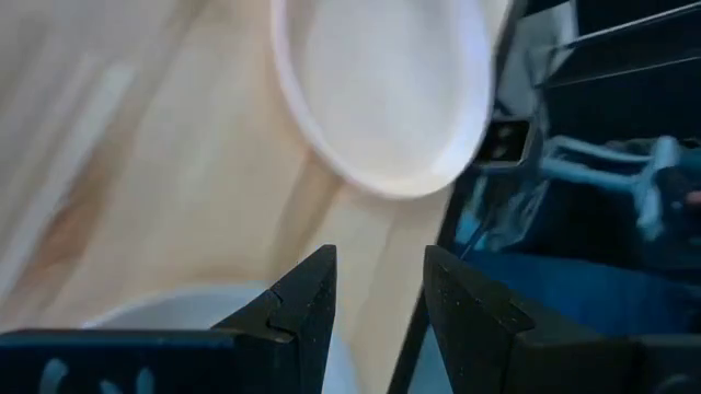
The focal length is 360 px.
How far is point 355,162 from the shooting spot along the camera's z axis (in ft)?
0.763

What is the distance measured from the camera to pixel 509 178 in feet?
0.886

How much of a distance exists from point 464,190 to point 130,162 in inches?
9.35

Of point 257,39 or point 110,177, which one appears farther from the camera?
point 257,39

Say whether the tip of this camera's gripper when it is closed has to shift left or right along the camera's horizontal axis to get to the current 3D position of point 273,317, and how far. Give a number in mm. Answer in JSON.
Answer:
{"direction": "left", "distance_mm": 24}

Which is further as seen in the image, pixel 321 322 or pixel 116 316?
pixel 116 316

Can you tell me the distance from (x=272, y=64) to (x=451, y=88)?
0.152 meters

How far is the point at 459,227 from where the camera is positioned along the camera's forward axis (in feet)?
0.958

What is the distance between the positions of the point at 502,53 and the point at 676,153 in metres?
0.864

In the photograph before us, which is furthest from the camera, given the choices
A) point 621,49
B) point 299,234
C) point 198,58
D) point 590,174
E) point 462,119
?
point 621,49

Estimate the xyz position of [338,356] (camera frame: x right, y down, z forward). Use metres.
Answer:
(-0.009, 0.101, 0.229)

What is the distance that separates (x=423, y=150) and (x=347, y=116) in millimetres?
72

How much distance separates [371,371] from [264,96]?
0.648 feet

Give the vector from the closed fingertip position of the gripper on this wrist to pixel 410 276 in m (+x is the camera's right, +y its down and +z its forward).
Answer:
(0.034, 0.039, 0.161)

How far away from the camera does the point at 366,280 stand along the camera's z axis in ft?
0.801

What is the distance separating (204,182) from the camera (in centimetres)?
17.8

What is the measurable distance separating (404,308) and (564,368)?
22.8 cm

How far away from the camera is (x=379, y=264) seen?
0.251 meters

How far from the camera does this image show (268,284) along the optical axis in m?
0.202

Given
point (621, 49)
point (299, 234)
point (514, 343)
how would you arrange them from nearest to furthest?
point (514, 343) < point (299, 234) < point (621, 49)

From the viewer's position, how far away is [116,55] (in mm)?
154

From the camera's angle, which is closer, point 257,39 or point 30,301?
point 30,301

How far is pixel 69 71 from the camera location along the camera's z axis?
0.145 m

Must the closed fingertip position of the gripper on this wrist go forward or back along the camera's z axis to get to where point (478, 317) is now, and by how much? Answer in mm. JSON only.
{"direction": "back", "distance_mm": 39}

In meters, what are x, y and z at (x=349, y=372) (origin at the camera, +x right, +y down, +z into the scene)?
(-0.002, 0.114, 0.233)

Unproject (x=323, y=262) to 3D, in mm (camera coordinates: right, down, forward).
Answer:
(-7, 16, 90)

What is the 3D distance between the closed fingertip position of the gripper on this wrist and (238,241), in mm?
108
